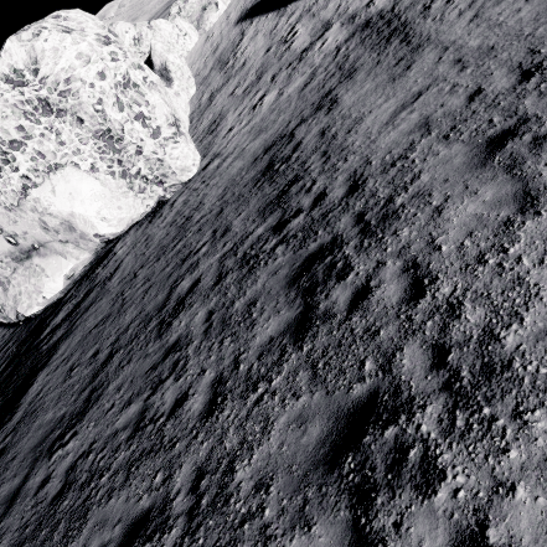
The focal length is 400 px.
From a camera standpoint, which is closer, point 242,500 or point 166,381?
point 242,500

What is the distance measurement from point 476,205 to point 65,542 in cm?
929

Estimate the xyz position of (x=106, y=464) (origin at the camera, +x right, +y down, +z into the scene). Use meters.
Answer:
(-3.34, 3.87, 7.87)

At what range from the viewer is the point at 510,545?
311cm

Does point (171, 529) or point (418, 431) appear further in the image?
point (171, 529)

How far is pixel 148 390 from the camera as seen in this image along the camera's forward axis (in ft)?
29.1

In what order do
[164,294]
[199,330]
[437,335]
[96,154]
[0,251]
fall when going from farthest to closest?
1. [0,251]
2. [96,154]
3. [164,294]
4. [199,330]
5. [437,335]

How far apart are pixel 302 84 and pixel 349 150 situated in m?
8.14

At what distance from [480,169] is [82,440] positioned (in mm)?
10135

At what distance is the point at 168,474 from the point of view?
651cm

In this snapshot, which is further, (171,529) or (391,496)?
(171,529)

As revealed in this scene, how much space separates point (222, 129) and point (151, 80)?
423 centimetres

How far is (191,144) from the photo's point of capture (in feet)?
61.3

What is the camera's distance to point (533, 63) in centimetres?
852

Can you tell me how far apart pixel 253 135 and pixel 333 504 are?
15.5 metres

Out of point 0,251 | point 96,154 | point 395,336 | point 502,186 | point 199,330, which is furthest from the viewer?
point 0,251

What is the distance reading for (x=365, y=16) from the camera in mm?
18220

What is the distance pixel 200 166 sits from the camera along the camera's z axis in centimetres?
1933

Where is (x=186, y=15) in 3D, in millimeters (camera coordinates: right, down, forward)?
(-6962, -21076, 36409)

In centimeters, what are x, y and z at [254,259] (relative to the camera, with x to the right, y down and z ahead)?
(-42, -28, 1006)

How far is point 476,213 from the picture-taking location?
636cm

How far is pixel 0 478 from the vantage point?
416 inches

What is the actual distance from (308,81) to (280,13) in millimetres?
12093
